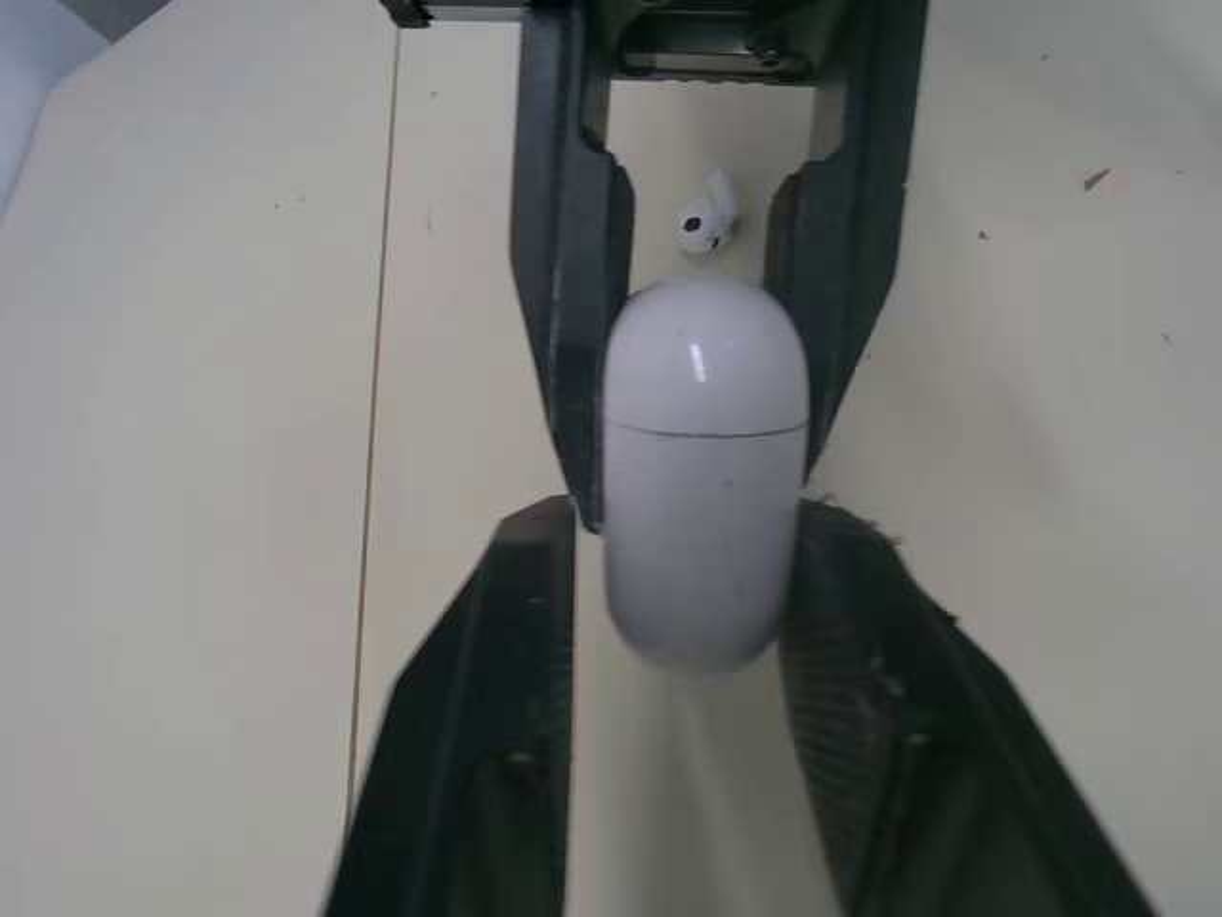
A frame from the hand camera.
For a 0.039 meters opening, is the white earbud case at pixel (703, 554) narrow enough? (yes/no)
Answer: yes
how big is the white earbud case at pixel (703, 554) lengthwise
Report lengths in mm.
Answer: 43 millimeters
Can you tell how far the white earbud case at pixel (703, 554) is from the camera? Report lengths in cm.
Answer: 7.7 centimeters
